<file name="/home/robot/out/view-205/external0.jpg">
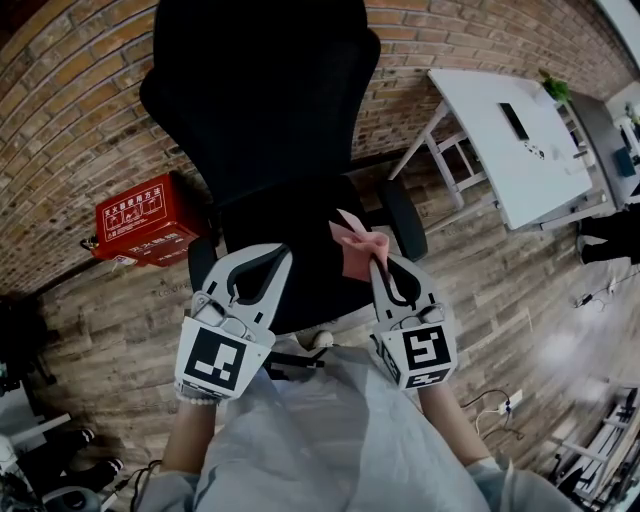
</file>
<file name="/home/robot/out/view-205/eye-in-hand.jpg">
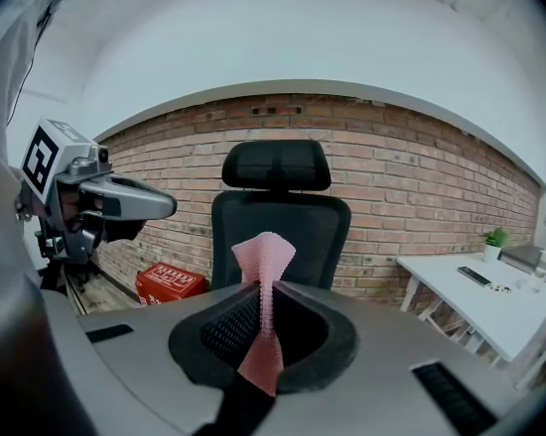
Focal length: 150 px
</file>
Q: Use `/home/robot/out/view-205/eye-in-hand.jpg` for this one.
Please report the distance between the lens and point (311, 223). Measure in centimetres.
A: About 53.3 centimetres.
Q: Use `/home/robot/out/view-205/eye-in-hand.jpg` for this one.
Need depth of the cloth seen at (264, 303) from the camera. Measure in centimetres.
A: I'd estimate 10.1 centimetres.
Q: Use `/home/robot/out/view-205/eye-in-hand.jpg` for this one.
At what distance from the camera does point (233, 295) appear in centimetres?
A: It's roughly 8.5 centimetres from the lens.
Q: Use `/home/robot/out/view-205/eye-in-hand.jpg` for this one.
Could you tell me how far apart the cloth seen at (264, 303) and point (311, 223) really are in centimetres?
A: That's roughly 45.6 centimetres.
